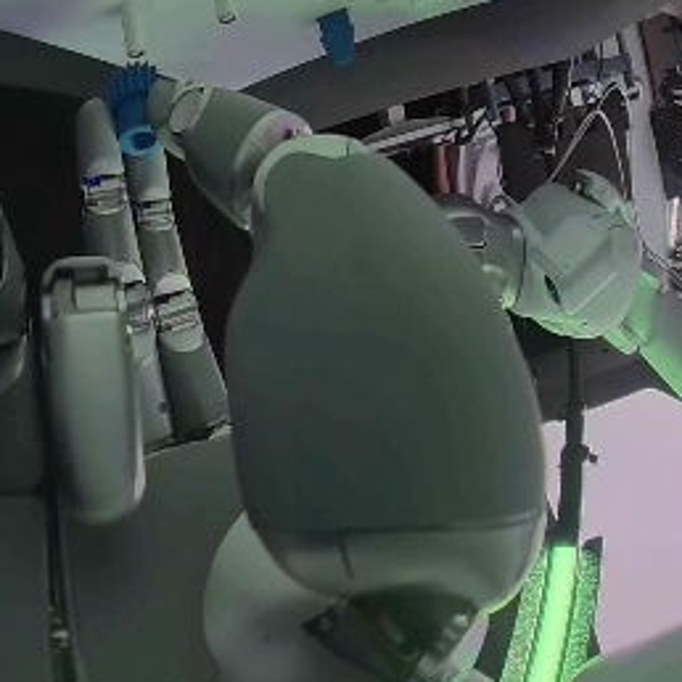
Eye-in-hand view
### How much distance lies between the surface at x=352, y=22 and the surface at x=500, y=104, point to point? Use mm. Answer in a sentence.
The surface at x=352, y=22 and the surface at x=500, y=104 are 1250 mm apart.

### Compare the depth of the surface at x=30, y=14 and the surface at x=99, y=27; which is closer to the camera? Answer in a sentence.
Of the surface at x=30, y=14 and the surface at x=99, y=27, the one in front from the camera's view is the surface at x=30, y=14.

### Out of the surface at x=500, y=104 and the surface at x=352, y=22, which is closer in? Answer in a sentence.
The surface at x=500, y=104 and the surface at x=352, y=22 differ in depth, and the closer of them is the surface at x=352, y=22.

